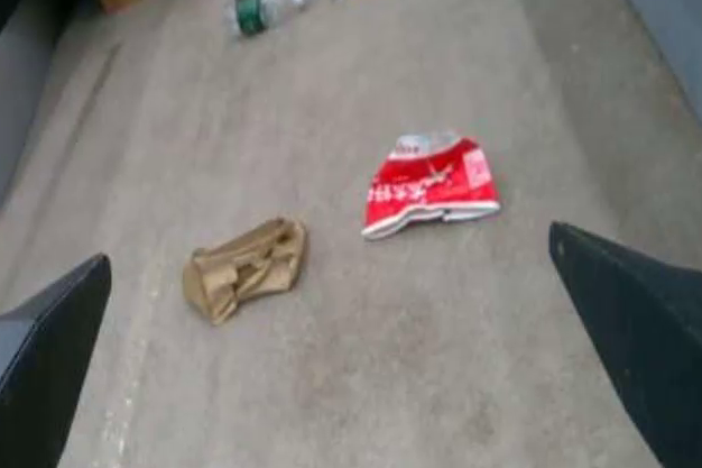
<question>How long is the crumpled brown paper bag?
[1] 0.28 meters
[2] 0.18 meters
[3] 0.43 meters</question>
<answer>2</answer>
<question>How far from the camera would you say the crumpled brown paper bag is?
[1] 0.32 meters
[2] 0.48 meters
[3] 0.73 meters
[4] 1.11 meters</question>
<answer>3</answer>
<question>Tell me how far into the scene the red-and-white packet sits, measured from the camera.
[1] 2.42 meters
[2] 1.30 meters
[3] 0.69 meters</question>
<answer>3</answer>
